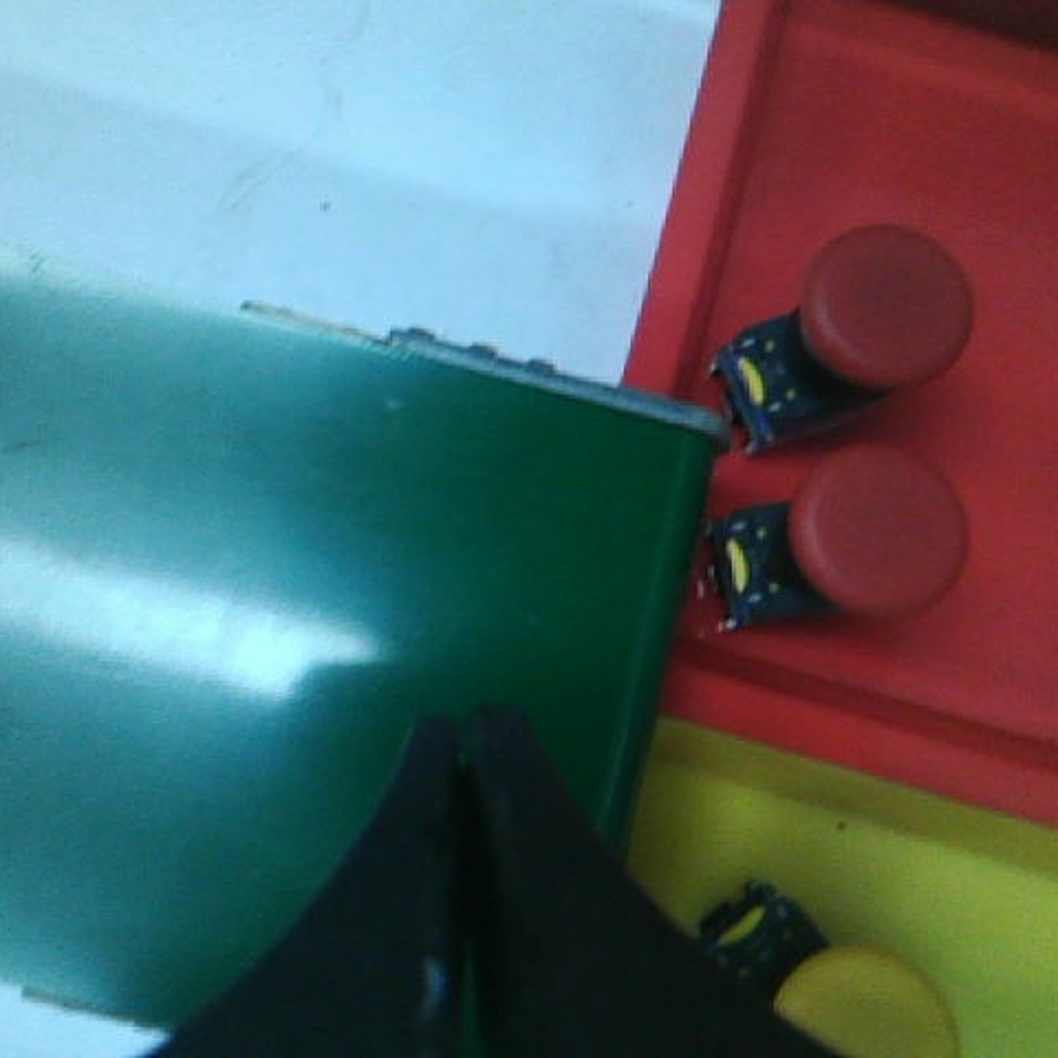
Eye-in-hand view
If this photo were rotated a quarter turn clockwise, which part would the red tray at (1021, 699) end up in, top or bottom?
bottom
To centre the red button at (878, 527) in the photo, should the red button at (878, 527) be slid left or right, as seen from the camera?
left
